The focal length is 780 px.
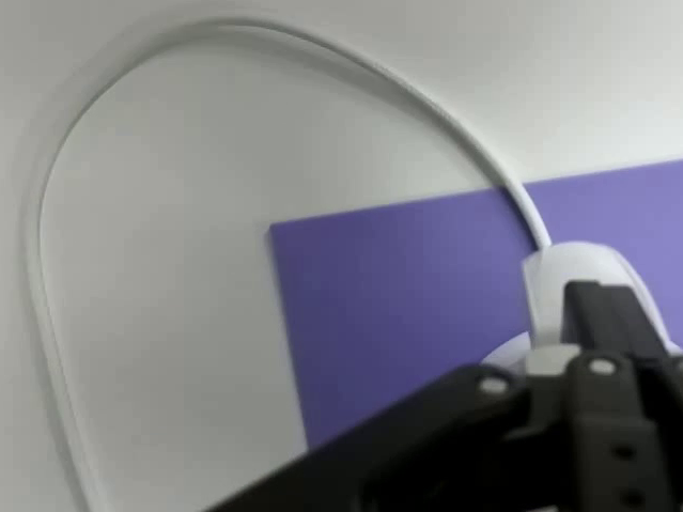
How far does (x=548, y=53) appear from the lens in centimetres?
32.0

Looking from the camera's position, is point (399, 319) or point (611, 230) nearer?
point (611, 230)

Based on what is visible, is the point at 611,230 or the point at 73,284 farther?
the point at 73,284

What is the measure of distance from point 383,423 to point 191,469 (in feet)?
0.926

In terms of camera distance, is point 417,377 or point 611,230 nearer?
point 611,230

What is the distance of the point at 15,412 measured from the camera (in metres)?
0.383

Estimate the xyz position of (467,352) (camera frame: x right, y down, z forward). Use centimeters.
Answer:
(5.6, 4.3, 34.4)

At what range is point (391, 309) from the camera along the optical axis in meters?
0.347

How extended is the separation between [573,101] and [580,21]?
33 mm

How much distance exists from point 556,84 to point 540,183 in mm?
42

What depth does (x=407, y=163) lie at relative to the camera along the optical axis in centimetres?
33.7

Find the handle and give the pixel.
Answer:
(589, 261)

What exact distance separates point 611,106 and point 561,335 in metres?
0.187

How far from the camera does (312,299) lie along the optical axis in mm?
352

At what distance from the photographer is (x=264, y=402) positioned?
36.3cm

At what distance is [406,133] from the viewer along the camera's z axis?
1.098 feet

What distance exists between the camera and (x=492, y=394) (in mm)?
116

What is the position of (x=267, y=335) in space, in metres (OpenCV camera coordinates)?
(-0.032, 0.035, 0.358)
